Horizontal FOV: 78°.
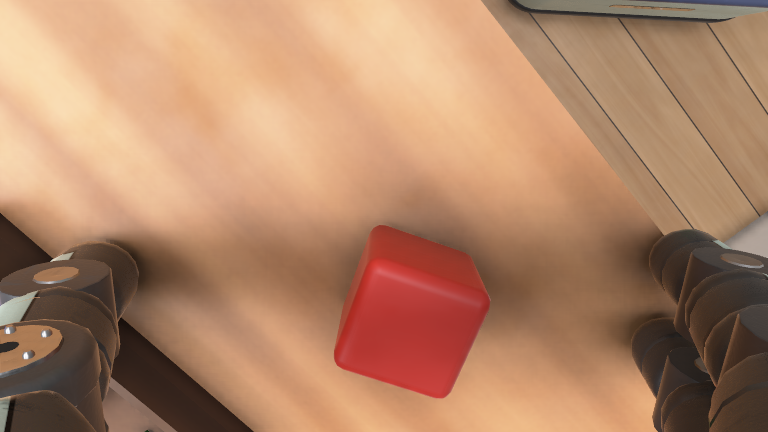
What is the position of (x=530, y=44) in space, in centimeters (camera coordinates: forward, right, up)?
(99.7, 30.8, 36.1)

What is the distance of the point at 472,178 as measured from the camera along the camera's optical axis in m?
0.149

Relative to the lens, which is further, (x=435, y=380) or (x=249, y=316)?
(x=249, y=316)

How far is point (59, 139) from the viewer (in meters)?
0.147

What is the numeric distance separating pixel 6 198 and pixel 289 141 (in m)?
0.094

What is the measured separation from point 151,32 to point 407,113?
78mm

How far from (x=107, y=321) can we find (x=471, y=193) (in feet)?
0.348

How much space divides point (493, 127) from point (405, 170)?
0.030m

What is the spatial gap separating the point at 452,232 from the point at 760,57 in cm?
119.4

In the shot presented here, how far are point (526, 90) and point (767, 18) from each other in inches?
46.57

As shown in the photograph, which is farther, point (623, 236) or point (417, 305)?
point (623, 236)

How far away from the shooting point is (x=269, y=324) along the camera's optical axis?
0.537ft

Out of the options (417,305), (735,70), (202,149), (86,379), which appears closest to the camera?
(86,379)

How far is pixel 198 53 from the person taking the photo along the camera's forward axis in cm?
13.9

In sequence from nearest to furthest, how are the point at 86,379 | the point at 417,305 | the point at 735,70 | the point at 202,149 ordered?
1. the point at 86,379
2. the point at 417,305
3. the point at 202,149
4. the point at 735,70

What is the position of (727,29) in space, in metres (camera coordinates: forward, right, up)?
(0.985, 0.714, 0.388)

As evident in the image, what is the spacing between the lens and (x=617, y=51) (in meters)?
0.999

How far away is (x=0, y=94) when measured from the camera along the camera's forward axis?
5.63 inches

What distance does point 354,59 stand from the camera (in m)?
0.139

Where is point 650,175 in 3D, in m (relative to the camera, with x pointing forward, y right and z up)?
(1.072, 0.603, 0.092)

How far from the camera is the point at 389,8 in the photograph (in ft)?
0.444

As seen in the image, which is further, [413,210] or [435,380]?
[413,210]

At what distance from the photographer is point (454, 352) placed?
12.6cm
